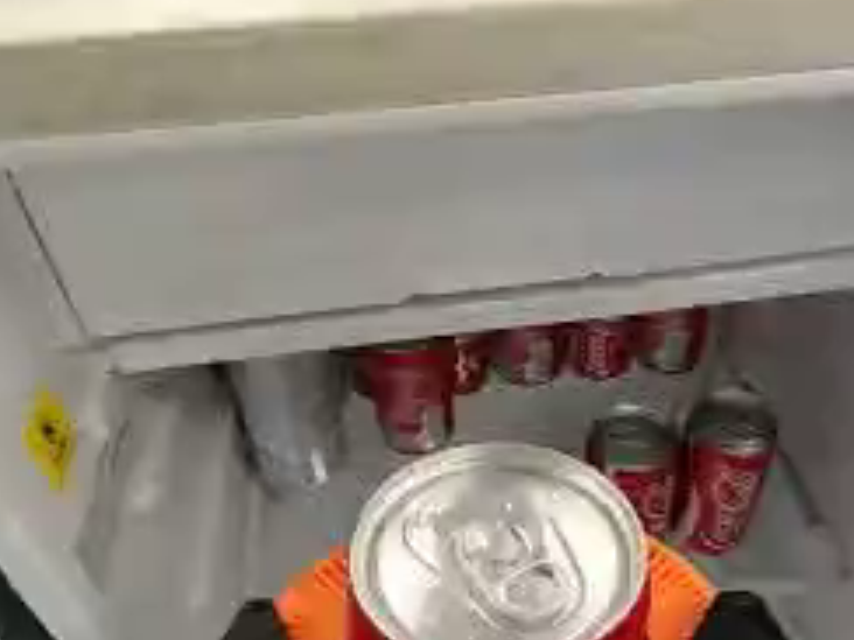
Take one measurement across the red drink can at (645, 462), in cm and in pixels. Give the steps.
Real span ≈ 6.4 cm
Opposite edges: (606, 413), (674, 498)
Span in the image = √((674 - 606)² + (498 - 413)²) = 109 px
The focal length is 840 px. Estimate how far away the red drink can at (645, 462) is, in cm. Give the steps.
Distance from the camera = focal length · real span / span in the image = 840 · 6.4 / 109 = 49.3 cm
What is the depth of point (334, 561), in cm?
17.7
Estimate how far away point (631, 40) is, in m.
0.19
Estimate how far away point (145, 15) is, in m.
0.17
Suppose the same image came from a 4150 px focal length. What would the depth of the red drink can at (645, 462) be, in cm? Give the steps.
Distance from the camera = focal length · real span / span in the image = 4150 · 6.4 / 109 = 243.7 cm
